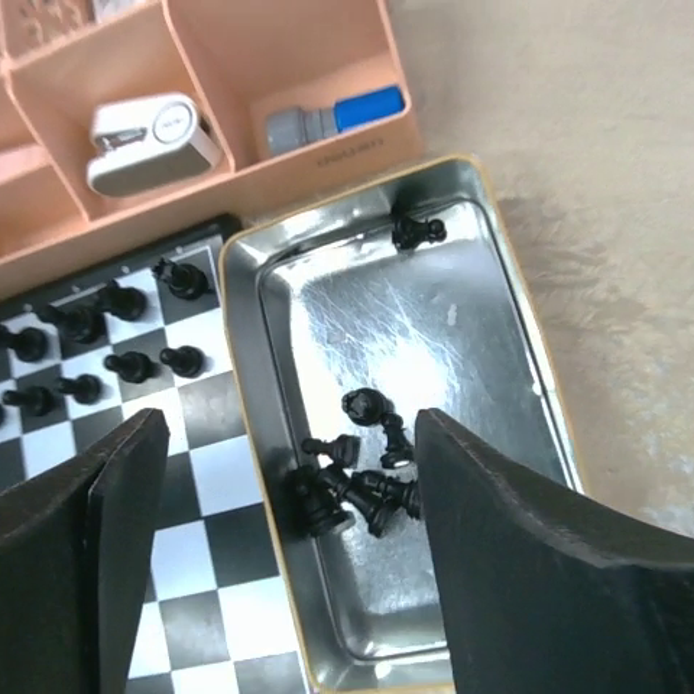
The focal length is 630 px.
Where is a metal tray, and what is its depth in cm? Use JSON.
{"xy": [354, 314], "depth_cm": 29.7}
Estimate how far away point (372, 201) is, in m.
0.271
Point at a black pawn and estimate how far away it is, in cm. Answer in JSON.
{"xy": [129, 365], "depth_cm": 30.5}
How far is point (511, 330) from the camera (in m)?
0.272
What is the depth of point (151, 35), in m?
0.267
